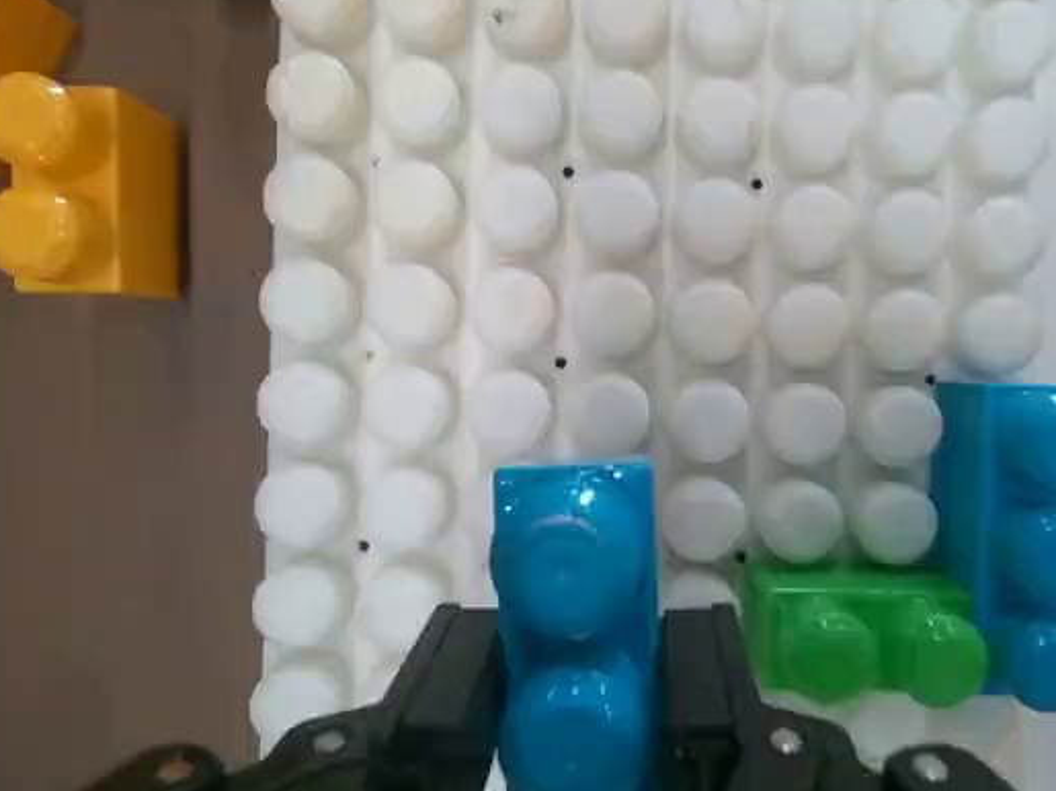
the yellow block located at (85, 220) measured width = 4.9 centimetres
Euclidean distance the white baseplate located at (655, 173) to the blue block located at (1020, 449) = 13.7 centimetres
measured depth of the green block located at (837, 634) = 21.7 centimetres
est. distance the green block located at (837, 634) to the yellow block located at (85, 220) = 24.4 centimetres
